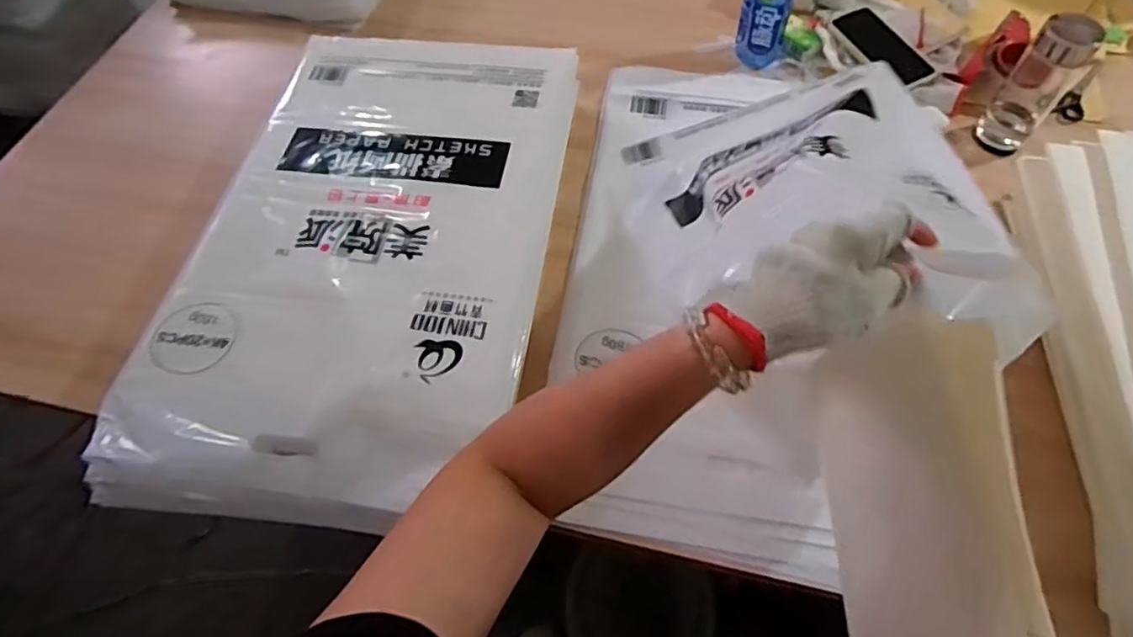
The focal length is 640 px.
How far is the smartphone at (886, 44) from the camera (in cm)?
94.6
